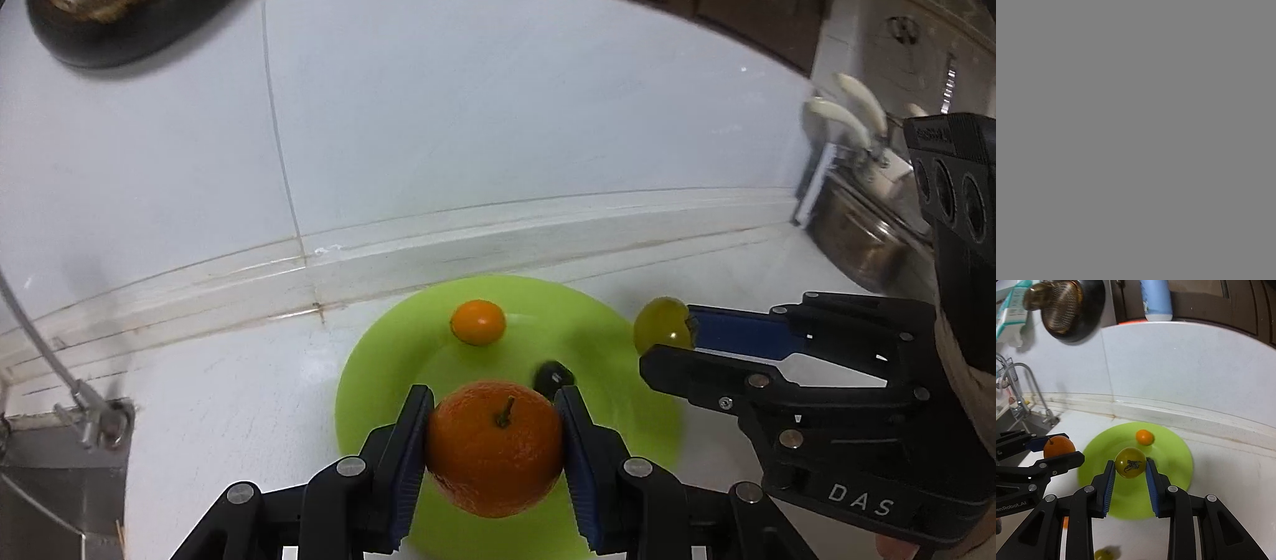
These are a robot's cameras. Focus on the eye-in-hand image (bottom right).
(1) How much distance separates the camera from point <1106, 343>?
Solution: 265 millimeters from the camera.
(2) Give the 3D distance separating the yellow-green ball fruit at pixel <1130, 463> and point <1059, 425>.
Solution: About 364 millimeters.
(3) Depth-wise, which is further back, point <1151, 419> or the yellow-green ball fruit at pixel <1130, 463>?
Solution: Point <1151, 419> is more distant.
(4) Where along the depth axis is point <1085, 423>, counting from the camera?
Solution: Somewhere near 370 millimeters.
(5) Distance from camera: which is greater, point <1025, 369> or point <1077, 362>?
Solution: point <1025, 369>
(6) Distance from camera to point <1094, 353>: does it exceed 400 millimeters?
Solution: no
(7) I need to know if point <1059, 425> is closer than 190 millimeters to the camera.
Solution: no
